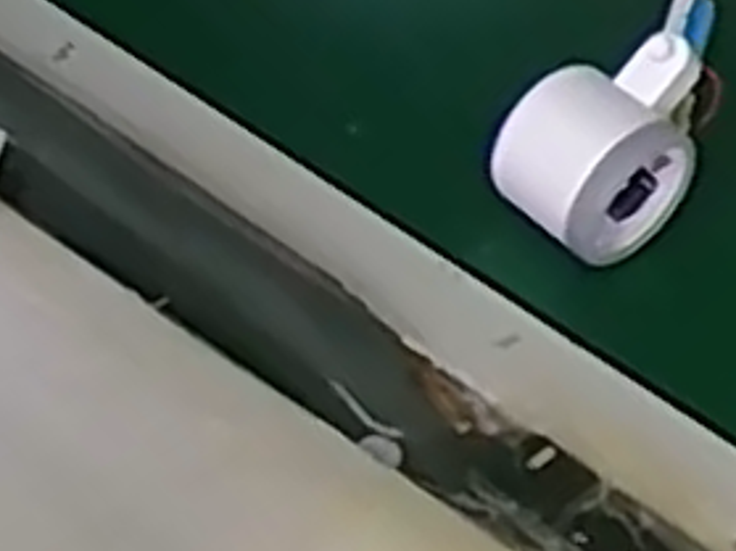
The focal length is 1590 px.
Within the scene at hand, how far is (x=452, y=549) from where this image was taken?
0.494m

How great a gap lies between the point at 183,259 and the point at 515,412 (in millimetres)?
133

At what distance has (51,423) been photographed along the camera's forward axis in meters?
0.530

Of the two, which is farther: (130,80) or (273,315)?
(130,80)

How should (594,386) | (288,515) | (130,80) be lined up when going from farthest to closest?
1. (130,80)
2. (594,386)
3. (288,515)

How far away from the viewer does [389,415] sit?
21.22 inches

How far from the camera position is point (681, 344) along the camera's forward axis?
0.758 m

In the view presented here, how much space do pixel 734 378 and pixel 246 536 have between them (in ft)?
1.159

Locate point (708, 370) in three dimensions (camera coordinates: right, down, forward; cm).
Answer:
(16.3, 4.6, 76.6)

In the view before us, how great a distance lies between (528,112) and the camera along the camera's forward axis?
58.0cm

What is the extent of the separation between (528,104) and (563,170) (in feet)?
0.103

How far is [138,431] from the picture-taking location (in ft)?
1.722

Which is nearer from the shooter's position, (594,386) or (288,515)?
(288,515)

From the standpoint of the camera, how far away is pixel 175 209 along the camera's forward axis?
59.5cm

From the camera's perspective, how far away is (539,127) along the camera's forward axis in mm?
572

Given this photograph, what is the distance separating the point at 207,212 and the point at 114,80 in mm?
92

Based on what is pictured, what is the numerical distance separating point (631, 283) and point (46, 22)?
0.292m

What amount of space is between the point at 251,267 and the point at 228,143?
0.076 metres

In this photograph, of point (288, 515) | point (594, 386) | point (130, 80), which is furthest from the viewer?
point (130, 80)

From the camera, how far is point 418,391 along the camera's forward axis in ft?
1.786

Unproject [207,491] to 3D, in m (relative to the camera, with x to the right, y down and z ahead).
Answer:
(-0.051, 0.069, 0.505)

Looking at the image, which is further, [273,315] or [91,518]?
[273,315]

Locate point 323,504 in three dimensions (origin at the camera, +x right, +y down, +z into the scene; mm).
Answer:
(-14, 72, 500)
